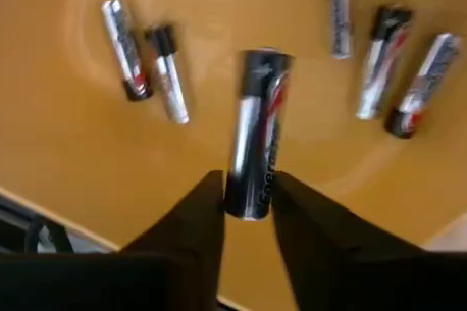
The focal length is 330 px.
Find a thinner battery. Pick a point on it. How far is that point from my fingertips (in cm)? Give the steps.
Where the fingertips would meet: at (248, 188), depth ≈ 11.0 cm
Thinner battery: at (391, 31), depth ≈ 14.2 cm
Forward = object depth - fingertip depth = 14.2 - 11.0 = 3.2 cm
Right of the fingertips ≈ 6.5 cm
Down from the fingertips ≈ -6.2 cm
Straight-line distance = sqrt(forward^2 + right^2 + down^2) = sqrt(3.2^2 + 6.5^2 + (-6.2)^2) = 9.5 cm
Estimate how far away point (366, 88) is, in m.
0.156
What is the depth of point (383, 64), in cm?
14.9
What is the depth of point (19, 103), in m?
0.139
